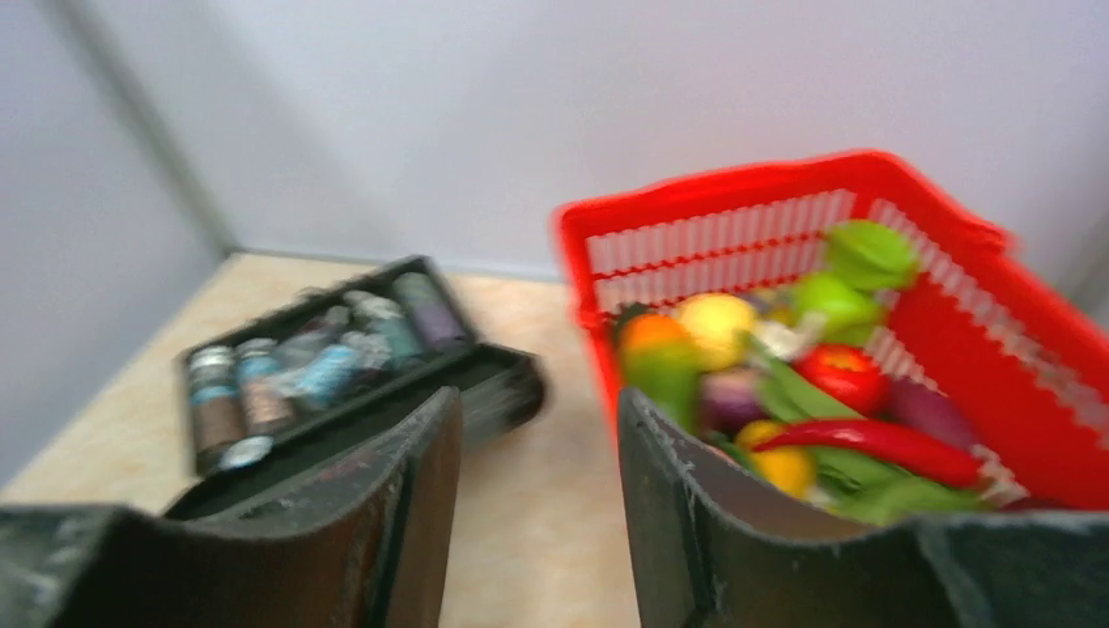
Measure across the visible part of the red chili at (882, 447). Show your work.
Actual size ~ 14.0 cm
Endpoints: (784, 430), (981, 465)
Size in pixels = sqrt((981 - 784)**2 + (465 - 430)**2) = 200 px
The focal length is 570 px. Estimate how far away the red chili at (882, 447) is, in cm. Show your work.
Distance from the camera = focal length * actual size / size in pixels = 570 * 14.0 / 200 = 39.9 cm
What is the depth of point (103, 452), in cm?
65.8
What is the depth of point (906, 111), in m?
0.558
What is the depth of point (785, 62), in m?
0.554
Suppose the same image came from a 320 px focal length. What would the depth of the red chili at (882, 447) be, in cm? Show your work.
Distance from the camera = focal length * actual size / size in pixels = 320 * 14.0 / 200 = 22.4 cm
